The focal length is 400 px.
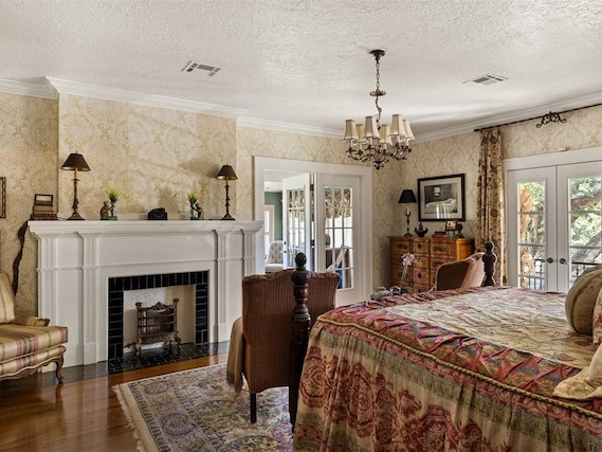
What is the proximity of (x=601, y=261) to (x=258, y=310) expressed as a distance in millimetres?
3666

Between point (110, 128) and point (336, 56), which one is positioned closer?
point (336, 56)

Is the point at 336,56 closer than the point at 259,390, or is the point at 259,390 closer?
the point at 259,390

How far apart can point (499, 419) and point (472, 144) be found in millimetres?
4723

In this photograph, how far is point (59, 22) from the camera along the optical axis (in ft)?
8.79

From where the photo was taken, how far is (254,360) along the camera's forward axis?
2585 mm

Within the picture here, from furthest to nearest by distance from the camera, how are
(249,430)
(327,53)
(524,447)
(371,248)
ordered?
(371,248) > (327,53) > (249,430) > (524,447)

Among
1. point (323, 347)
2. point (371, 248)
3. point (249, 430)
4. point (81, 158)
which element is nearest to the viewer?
point (323, 347)

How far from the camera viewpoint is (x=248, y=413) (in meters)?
2.77

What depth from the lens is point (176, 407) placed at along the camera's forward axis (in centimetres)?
289

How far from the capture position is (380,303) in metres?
2.31

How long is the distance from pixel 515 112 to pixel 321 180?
2.59 meters

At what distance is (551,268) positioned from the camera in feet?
14.7

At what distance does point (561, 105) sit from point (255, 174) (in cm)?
358

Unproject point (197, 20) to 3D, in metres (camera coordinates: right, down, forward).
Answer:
(-0.67, -1.33, 2.63)

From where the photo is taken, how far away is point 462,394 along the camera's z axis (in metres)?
1.40

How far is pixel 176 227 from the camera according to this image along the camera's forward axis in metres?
4.25

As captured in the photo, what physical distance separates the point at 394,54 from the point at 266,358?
8.01 feet

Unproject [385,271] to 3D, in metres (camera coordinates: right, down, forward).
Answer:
(1.34, 0.72, 6.33)

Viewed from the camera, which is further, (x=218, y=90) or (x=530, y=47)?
(x=218, y=90)

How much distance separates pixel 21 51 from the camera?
3.13 m

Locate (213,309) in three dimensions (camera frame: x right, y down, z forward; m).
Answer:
(-0.98, 0.94, 4.55)

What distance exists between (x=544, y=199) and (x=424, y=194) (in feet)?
5.64
